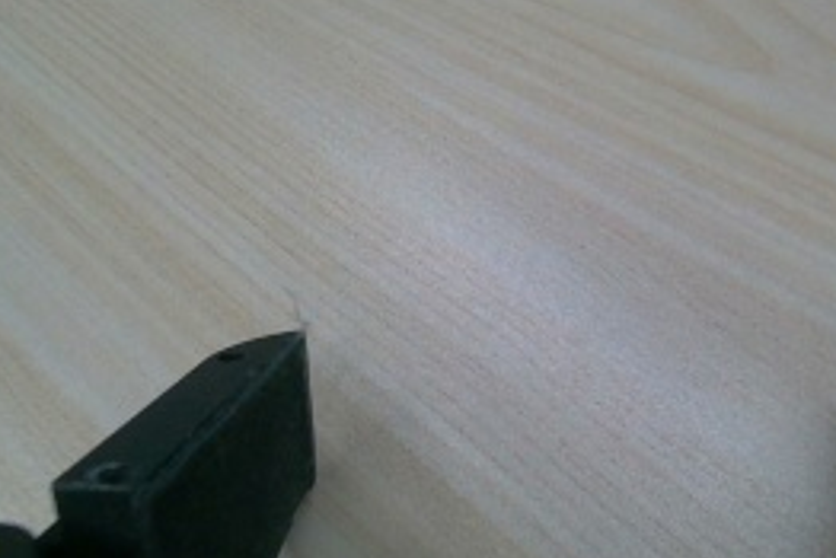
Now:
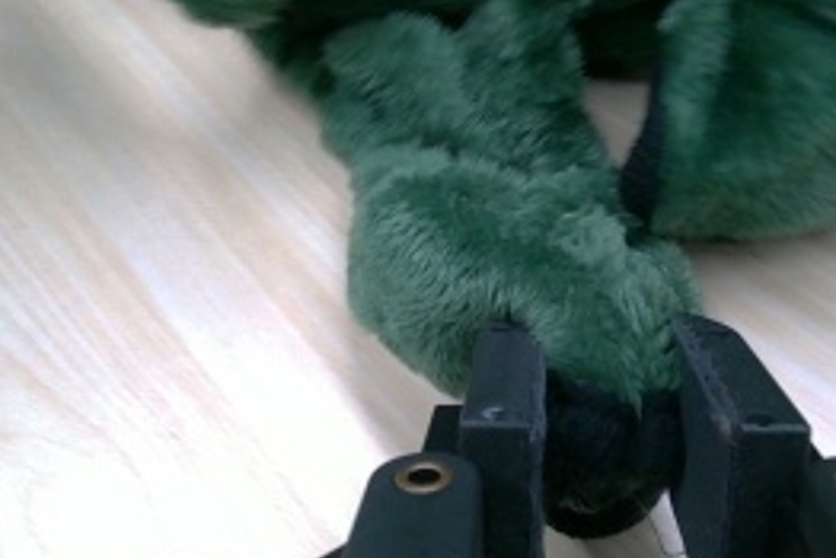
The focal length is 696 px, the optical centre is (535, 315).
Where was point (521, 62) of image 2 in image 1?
out of view
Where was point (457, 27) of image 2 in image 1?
out of view
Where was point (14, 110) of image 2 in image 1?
out of view
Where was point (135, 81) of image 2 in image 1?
out of view
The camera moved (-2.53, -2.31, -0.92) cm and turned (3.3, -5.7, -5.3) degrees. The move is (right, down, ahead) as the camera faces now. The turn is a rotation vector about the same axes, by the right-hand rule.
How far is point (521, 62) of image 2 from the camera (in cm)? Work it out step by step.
Match in image 1: out of view, so can't triangulate
Depth by eye ≈ 13.0 cm
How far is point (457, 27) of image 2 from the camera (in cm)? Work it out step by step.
Match in image 1: out of view, so can't triangulate
Depth by eye ≈ 13.9 cm
